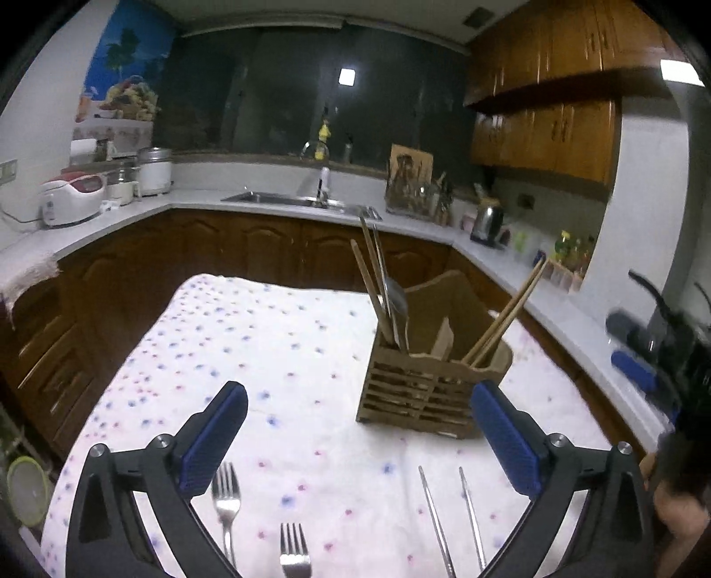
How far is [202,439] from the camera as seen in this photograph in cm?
6.8

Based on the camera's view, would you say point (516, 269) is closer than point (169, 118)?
Yes

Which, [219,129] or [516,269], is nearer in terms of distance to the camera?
[516,269]

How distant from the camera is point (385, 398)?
29.6 centimetres

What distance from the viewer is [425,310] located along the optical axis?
0.303 metres

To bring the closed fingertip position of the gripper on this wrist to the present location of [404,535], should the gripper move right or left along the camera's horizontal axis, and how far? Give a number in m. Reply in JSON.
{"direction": "right", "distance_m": 0.044}

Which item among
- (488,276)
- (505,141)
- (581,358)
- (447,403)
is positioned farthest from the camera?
(505,141)

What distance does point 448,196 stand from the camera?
1541 mm

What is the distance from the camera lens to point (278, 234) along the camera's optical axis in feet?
3.971

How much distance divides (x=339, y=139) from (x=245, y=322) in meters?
1.648

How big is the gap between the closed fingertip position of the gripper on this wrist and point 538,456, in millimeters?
90

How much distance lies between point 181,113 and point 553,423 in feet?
8.380

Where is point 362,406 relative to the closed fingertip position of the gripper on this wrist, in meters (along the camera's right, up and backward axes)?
(0.005, -0.083, -0.172)

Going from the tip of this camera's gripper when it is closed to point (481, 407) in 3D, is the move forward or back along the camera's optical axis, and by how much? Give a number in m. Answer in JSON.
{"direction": "back", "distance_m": 0.033}

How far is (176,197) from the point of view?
120.3 cm

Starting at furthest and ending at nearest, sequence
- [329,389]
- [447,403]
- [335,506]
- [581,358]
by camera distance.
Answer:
[581,358] > [329,389] > [447,403] > [335,506]

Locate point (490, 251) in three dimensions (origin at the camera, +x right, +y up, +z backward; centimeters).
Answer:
(65.3, 26.0, -122.9)

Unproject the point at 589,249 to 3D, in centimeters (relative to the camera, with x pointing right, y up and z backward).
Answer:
(108.6, 25.7, -92.2)

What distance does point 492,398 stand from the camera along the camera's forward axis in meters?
0.090

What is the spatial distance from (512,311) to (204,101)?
2.276 metres

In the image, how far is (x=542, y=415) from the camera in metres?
0.356

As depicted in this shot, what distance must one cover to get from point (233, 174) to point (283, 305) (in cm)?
149.5

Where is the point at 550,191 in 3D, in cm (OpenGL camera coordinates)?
(111.0, 65.0, -119.8)

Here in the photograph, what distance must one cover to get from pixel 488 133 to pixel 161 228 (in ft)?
6.512

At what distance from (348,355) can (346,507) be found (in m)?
0.243

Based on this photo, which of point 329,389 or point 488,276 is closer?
point 329,389

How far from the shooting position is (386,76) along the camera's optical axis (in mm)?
1431
